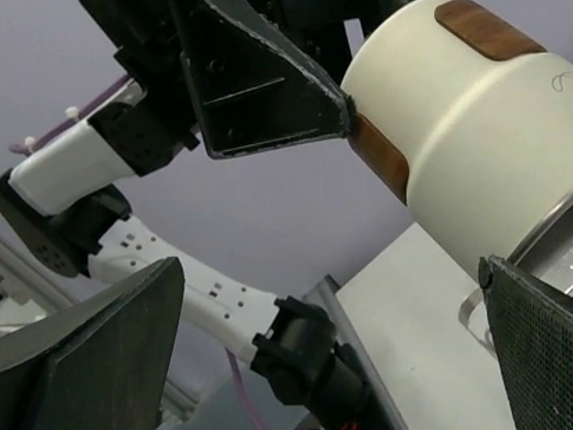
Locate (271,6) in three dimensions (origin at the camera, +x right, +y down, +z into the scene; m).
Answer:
(-0.007, -0.100, 0.259)

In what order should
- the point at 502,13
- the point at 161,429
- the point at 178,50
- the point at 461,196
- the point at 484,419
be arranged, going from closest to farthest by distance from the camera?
the point at 461,196 → the point at 178,50 → the point at 484,419 → the point at 502,13 → the point at 161,429

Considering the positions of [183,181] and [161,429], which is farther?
[161,429]

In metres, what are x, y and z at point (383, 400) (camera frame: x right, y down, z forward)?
(0.106, 0.200, 0.593)

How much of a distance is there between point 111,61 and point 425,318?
528mm

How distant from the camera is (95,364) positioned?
9.8cm

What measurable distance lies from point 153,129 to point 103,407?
0.291 meters

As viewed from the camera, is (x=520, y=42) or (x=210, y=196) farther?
(x=210, y=196)

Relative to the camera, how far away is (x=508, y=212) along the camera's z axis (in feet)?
0.461

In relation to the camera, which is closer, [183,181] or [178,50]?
[178,50]

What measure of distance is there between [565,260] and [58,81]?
2.184 feet

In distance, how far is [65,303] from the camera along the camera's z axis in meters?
0.810

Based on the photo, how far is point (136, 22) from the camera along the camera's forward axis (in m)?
0.308

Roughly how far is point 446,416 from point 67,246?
39.7cm

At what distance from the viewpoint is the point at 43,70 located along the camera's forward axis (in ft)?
2.420

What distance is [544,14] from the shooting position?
2.674ft

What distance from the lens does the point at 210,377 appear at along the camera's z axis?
91.0cm

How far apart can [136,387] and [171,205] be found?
71.8cm

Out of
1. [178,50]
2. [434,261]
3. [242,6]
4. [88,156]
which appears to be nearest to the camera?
[242,6]

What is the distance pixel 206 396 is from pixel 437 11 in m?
0.835

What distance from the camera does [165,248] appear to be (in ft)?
1.881

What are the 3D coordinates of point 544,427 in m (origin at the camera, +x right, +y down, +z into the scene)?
(0.049, 0.041, 0.102)

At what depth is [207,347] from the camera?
898 mm
